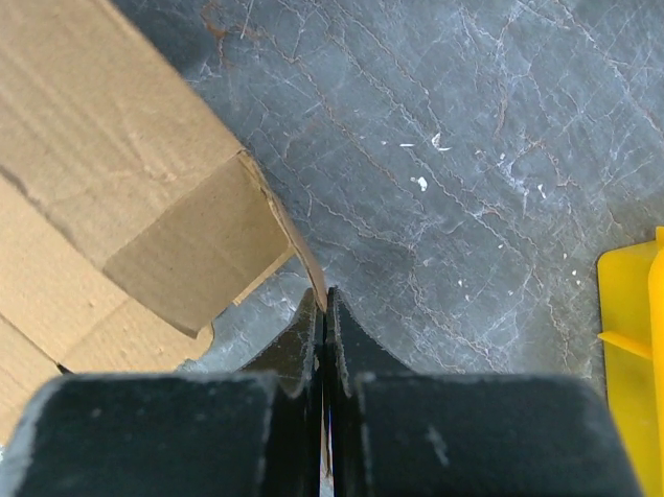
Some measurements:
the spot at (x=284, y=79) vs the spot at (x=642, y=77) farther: the spot at (x=642, y=77)
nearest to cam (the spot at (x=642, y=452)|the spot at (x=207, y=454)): the spot at (x=207, y=454)
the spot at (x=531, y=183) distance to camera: 24.3 cm
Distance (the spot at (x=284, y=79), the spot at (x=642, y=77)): 21.5 cm
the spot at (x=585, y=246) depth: 25.6 cm
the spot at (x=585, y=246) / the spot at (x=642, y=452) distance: 12.9 cm
